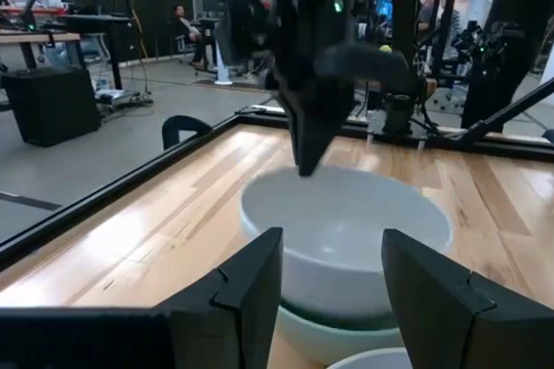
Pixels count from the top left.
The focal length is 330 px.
[request] Is the fingertip distance to the bowl seen at (333, 208) shorter than 0.1 meters? True or false?
[reply] False
